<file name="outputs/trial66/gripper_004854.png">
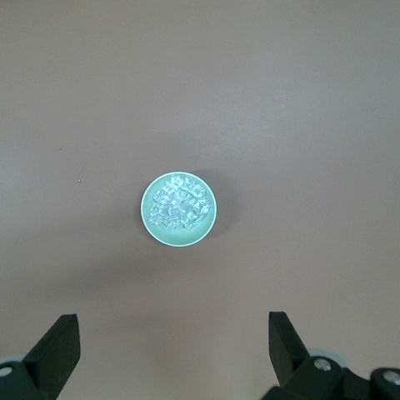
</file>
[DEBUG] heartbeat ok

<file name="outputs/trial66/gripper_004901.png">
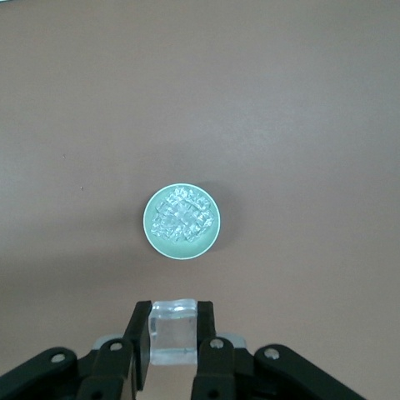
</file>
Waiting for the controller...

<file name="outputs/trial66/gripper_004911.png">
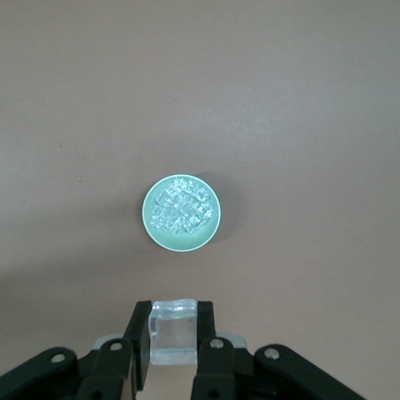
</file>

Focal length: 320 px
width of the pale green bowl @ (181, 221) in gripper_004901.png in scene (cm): 13.4
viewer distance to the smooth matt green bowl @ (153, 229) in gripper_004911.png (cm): 56.5
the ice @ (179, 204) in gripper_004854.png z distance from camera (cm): 59.1
